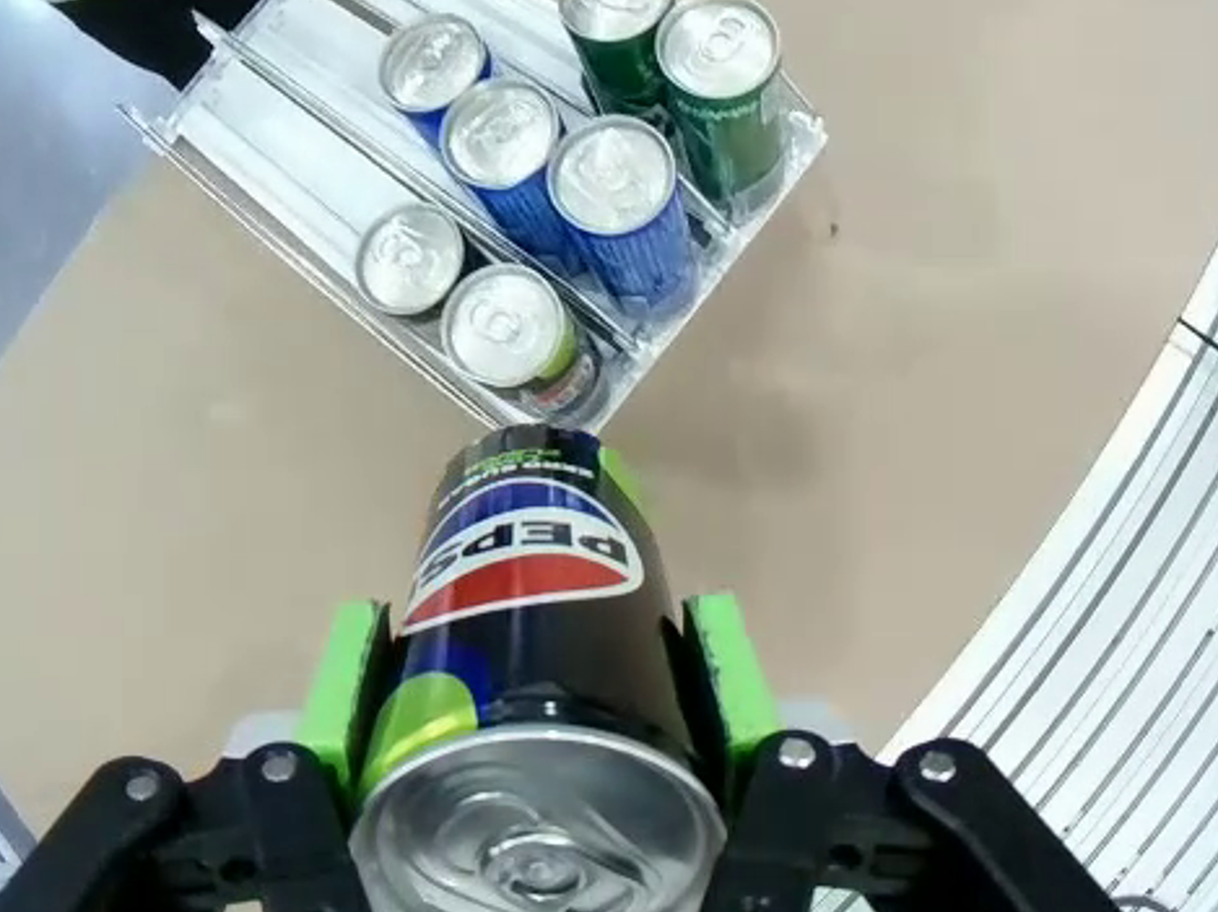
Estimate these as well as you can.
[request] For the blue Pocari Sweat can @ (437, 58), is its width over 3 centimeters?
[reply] yes
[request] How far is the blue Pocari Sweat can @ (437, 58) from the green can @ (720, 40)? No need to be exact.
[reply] 13 centimeters
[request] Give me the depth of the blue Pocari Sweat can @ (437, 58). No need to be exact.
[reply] 40 centimeters
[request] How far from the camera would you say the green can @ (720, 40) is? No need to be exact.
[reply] 37 centimeters
